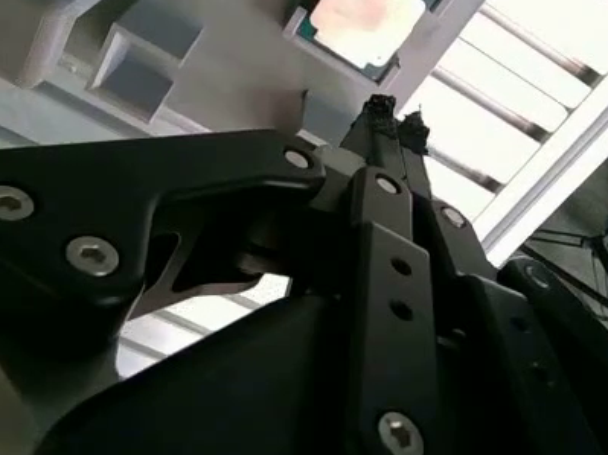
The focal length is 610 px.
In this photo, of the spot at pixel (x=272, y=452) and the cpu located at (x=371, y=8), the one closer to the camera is the spot at pixel (x=272, y=452).
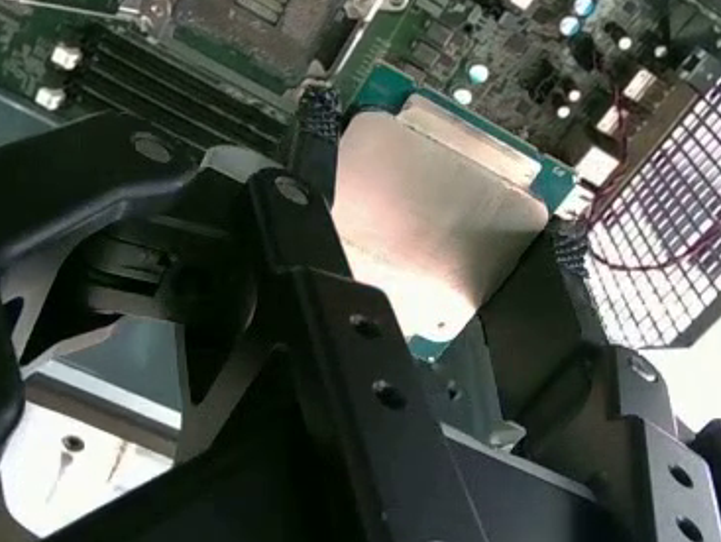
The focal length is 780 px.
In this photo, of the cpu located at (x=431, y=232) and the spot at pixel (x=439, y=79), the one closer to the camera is the cpu located at (x=431, y=232).
